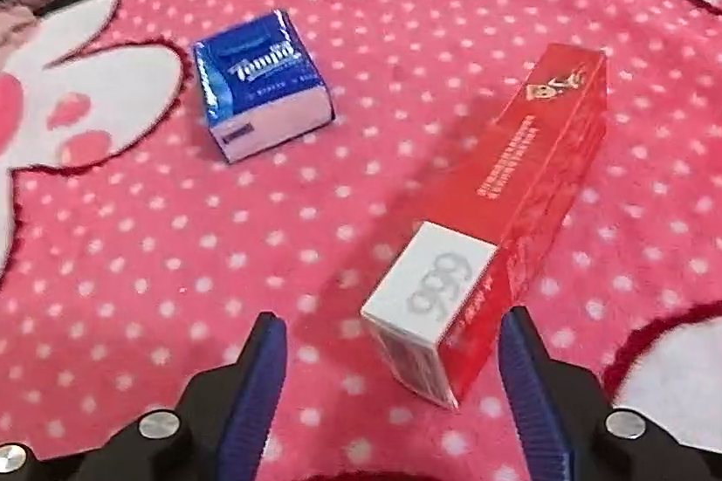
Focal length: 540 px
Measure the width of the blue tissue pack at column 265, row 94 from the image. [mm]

52 millimetres

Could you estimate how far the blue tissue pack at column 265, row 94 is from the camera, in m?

0.218 metres

